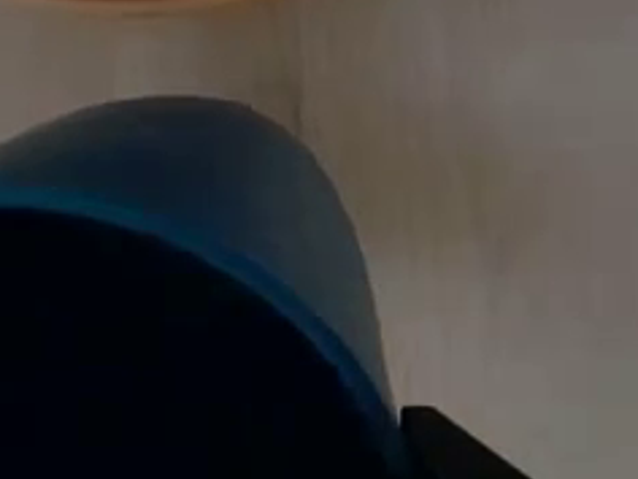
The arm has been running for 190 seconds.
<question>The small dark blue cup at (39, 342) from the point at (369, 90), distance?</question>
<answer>94 millimetres</answer>
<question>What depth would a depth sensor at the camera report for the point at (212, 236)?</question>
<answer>82 millimetres</answer>
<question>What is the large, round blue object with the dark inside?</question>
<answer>A blue cup</answer>
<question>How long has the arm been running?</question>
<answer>The arm has been running for 190 seconds.</answer>
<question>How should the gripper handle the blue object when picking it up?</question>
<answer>Grip its wall gently and lift it slowly so that it doesn't tip or slip.</answer>
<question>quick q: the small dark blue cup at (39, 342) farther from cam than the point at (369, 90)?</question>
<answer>no</answer>
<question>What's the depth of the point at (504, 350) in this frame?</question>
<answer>212 millimetres</answer>
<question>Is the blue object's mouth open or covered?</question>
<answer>Open</answer>
